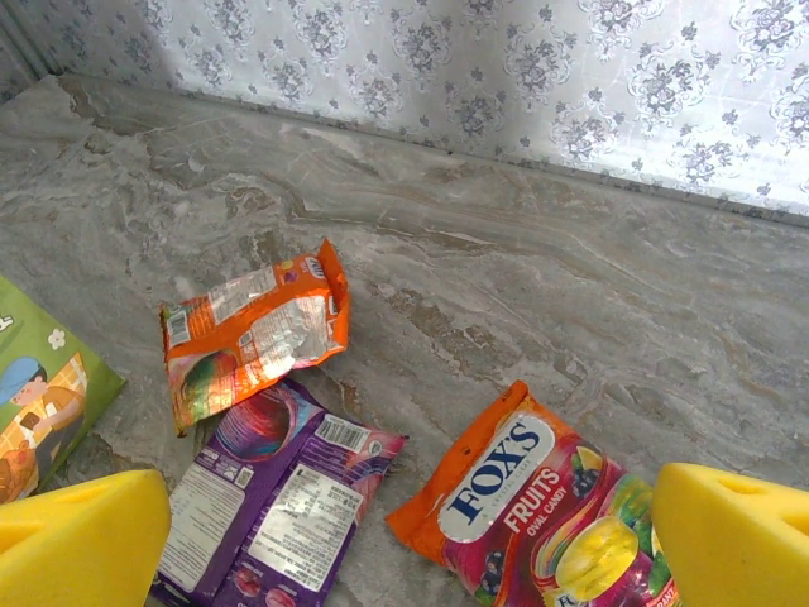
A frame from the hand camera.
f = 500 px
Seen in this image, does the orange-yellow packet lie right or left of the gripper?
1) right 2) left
1
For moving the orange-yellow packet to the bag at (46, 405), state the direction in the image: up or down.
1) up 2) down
1
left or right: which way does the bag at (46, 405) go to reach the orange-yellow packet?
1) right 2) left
1
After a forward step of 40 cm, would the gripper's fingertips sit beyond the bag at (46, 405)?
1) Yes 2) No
1
